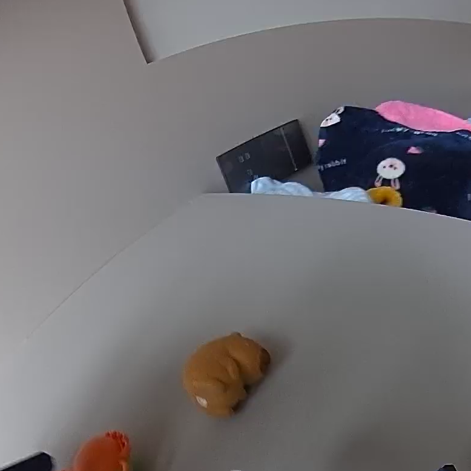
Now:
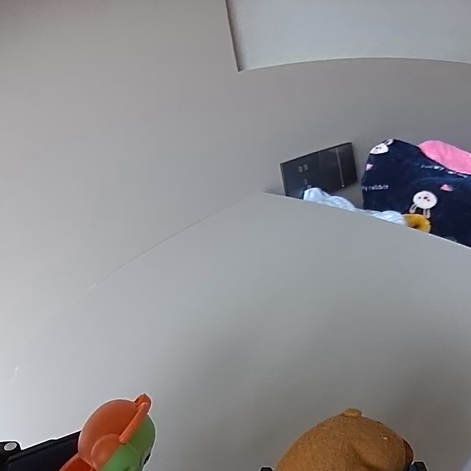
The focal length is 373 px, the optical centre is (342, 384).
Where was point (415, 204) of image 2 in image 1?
[380, 175]
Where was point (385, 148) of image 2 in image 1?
[336, 117]
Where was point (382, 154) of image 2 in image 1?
[334, 125]
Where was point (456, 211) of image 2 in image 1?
[429, 176]
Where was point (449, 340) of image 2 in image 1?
[442, 366]
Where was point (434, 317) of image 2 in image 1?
[416, 330]
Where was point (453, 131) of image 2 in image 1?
[414, 93]
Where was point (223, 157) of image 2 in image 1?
[146, 163]
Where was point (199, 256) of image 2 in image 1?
[124, 287]
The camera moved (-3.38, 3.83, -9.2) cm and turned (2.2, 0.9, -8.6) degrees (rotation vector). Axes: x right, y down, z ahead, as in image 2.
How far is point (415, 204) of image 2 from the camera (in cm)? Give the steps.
Match in image 1: (380, 175)
Lens distortion: too large to triangulate
Depth ≈ 54.8 cm
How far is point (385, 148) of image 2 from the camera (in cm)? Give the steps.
Match in image 1: (336, 117)
Lens distortion: too large to triangulate
Depth ≈ 57.8 cm
